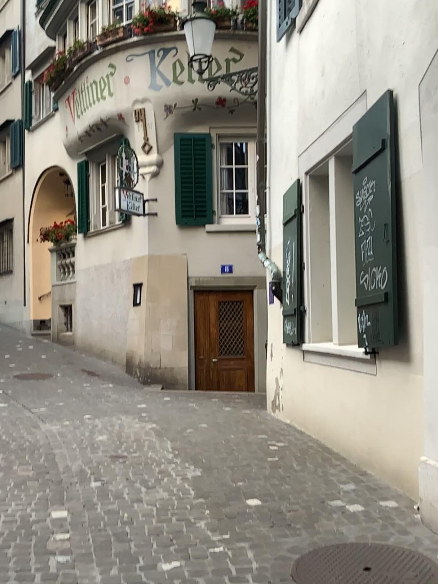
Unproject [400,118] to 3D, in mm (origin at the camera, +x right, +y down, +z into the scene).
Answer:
(1138, -1085, 4298)

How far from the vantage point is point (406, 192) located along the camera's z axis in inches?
167

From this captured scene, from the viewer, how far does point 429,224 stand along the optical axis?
155 inches

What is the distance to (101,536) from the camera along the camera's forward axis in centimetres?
373

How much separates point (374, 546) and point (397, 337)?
166cm

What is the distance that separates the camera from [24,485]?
468cm

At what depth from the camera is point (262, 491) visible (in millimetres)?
4532

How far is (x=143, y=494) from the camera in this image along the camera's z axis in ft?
14.7

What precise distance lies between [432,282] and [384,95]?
1.44 meters

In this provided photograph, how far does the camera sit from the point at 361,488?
4.54 m

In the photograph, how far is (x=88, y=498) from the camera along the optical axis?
4.42 metres

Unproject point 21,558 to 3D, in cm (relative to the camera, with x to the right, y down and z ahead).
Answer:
(-99, 133, 339)

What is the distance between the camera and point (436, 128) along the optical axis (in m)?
3.82

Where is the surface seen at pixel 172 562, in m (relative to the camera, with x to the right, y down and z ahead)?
(-0.23, 1.35, 3.37)
